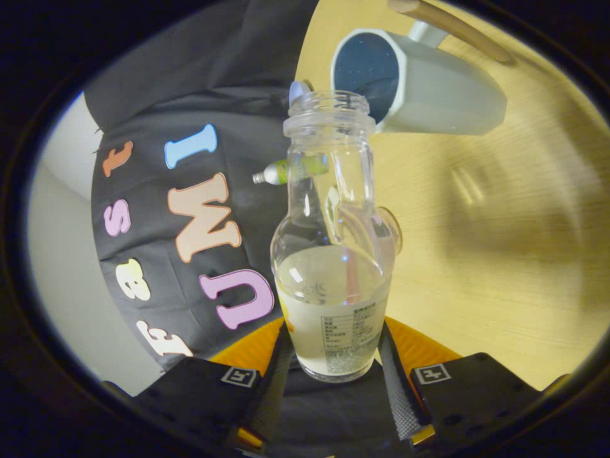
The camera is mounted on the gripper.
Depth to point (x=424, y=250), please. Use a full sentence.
Point (x=424, y=250) lies at roughly 27.3 cm from the camera.

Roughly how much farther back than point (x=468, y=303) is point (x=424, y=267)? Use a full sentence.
Depth-wise, point (x=424, y=267) exceeds point (x=468, y=303) by 9.1 cm.

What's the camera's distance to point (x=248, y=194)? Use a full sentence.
Measured from the camera, point (x=248, y=194) is 85.5 cm away.

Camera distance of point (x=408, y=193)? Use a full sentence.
The distance between the lens and point (x=408, y=193) is 28.0 cm.

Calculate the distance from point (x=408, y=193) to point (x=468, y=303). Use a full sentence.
Going straight from point (x=408, y=193) to point (x=468, y=303) covers 20.3 cm.

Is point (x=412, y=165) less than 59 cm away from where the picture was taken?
yes

